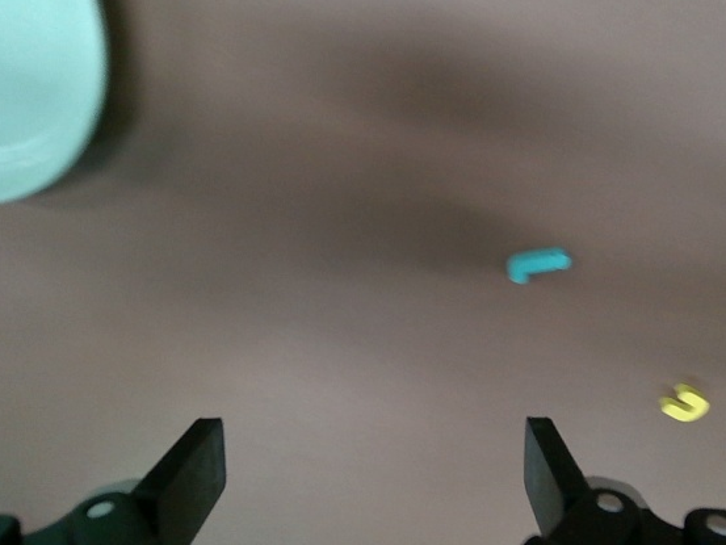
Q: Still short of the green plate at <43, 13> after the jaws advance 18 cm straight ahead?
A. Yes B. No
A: B
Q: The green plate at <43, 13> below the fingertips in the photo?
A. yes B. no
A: B
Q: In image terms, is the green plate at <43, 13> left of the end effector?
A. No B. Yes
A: B
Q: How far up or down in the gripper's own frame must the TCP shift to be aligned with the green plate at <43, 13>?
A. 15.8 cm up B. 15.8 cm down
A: A
